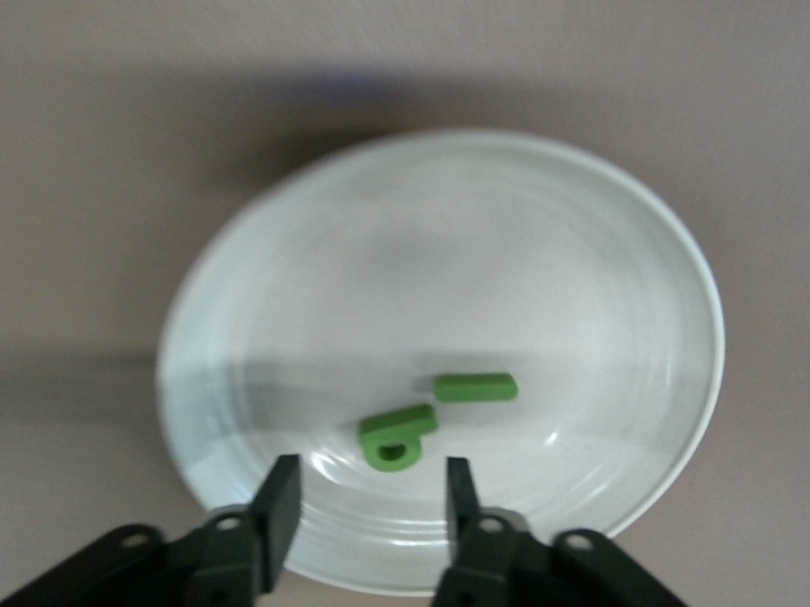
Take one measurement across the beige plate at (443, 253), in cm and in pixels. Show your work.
Physical span ≈ 19.1 cm
Edges: (169, 446), (709, 267)
Span in pixels = √((709 − 169)² + (446 − 267)²) = 569 px
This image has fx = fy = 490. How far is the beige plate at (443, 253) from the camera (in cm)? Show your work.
Distance from the camera = focal length × physical span / span in pixels = 490 × 19.1 / 569 = 16.4 cm
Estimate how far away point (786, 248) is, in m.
0.183
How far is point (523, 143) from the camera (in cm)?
13.5
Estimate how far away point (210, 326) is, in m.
0.163
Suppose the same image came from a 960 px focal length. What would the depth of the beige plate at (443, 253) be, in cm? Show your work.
Distance from the camera = focal length × physical span / span in pixels = 960 × 19.1 / 569 = 32.2 cm
